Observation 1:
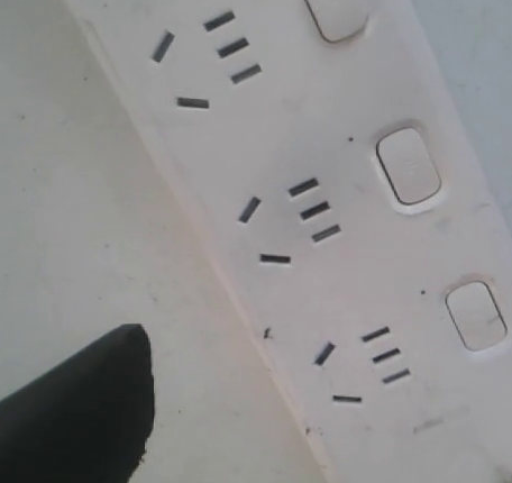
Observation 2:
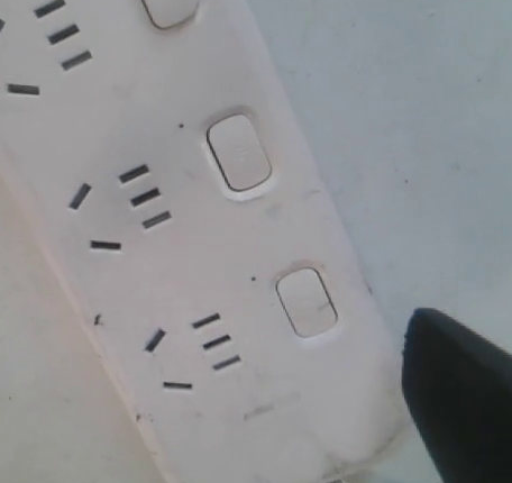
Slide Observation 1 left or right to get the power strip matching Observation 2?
left
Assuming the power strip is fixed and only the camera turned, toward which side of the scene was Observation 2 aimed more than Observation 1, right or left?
right
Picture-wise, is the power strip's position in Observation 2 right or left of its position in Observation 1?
left
